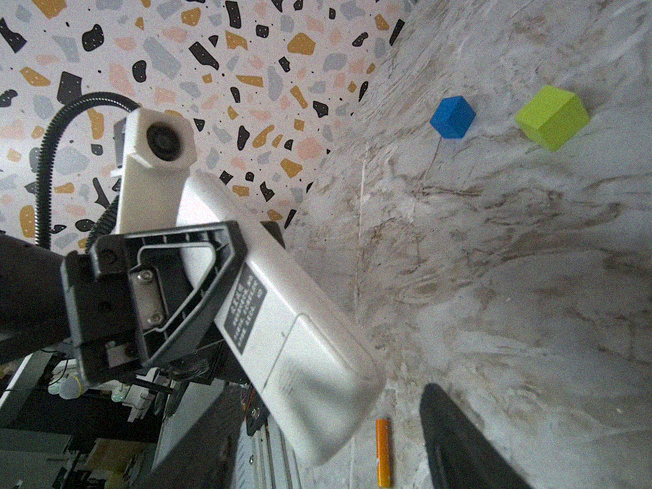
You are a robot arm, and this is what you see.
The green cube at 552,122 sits 200 millimetres from the camera.
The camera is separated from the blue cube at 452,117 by 293 millimetres.
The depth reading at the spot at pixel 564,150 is 209 millimetres.
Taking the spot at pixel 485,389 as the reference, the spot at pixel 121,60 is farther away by 358 millimetres.
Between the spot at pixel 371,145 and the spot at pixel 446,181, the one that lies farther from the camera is the spot at pixel 371,145.
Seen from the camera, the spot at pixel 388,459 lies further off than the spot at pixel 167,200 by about 40 millimetres.
